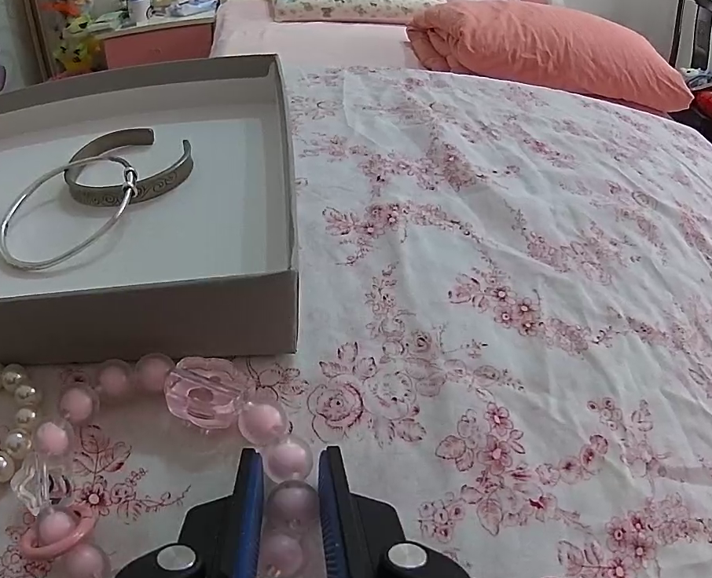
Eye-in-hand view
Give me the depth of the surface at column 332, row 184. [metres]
0.225 m.
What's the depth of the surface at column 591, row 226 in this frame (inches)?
8.9 in.
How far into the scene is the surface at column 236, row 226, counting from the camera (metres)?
0.194 m.
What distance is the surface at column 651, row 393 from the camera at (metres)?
0.154 m.
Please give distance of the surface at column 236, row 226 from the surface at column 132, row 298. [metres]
0.079 m.
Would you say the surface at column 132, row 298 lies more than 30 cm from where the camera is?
No.
